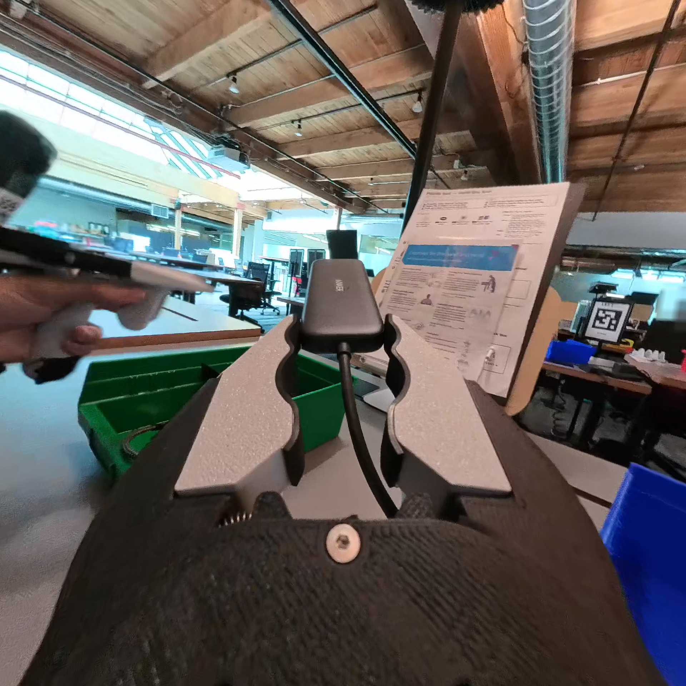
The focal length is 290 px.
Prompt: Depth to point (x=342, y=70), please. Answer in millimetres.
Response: 2956 millimetres

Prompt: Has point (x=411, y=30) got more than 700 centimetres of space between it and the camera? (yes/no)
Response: No

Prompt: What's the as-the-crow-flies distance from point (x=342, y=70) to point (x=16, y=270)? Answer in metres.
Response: 3.889 metres

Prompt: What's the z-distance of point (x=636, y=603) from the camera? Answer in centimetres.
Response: 26.3 centimetres

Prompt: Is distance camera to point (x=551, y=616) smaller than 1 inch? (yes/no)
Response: No

